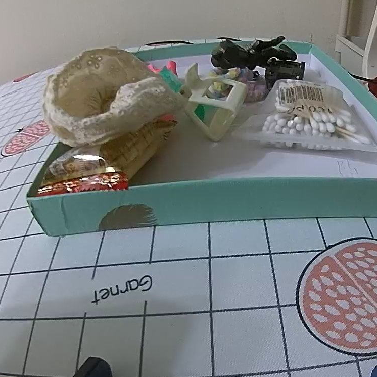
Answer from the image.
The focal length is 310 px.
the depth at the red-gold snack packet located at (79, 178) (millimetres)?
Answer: The camera is 155 mm from the red-gold snack packet located at (79, 178).
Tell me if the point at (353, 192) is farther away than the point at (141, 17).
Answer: no
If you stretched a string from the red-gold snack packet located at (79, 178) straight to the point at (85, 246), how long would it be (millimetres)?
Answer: About 38 mm.
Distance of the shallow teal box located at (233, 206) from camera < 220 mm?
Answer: yes
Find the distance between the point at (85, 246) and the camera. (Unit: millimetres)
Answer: Around 165 mm.
